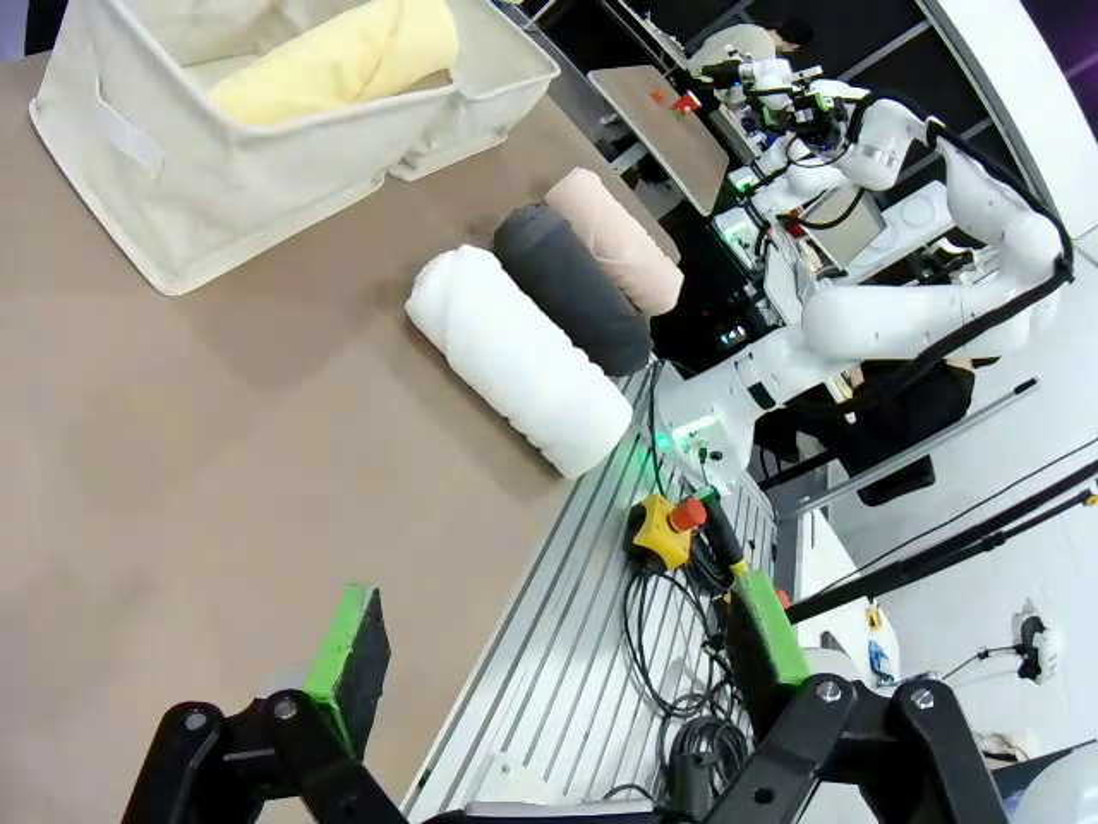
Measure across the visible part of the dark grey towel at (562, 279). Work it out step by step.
Actual size: about 20.4 cm
Endpoints: (512, 215), (634, 370)
Size in pixels = sqrt((634 - 512)^2 + (370 - 215)^2) = 197 px
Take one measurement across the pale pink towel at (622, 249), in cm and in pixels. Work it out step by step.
Actual size: about 21.3 cm
Endpoints: (563, 180), (672, 306)
Size in pixels = sqrt((672 - 563)^2 + (306 - 180)^2) = 167 px
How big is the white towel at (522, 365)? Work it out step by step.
Actual size: about 20.8 cm
Endpoints: (428, 264), (606, 454)
Size in pixels = sqrt((606 - 428)^2 + (454 - 264)^2) = 260 px
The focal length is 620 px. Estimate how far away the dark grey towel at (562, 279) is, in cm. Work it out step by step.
Distance = focal length * actual size / size in pixels = 620 * 20.4 / 197 = 64.2 cm
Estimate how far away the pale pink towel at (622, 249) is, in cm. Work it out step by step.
Distance = focal length * actual size / size in pixels = 620 * 21.3 / 167 = 79.1 cm
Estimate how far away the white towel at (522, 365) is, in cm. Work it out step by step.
Distance = focal length * actual size / size in pixels = 620 * 20.8 / 260 = 49.6 cm
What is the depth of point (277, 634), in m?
0.31
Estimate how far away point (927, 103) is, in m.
3.09
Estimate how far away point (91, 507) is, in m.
0.26
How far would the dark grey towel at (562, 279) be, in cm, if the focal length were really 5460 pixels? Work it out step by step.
Distance = focal length * actual size / size in pixels = 5460 * 20.4 / 197 = 565.4 cm
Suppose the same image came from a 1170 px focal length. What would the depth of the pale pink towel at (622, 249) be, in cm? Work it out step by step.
Distance = focal length * actual size / size in pixels = 1170 * 21.3 / 167 = 149.2 cm
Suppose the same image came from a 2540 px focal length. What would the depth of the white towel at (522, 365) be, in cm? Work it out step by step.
Distance = focal length * actual size / size in pixels = 2540 * 20.8 / 260 = 203.2 cm
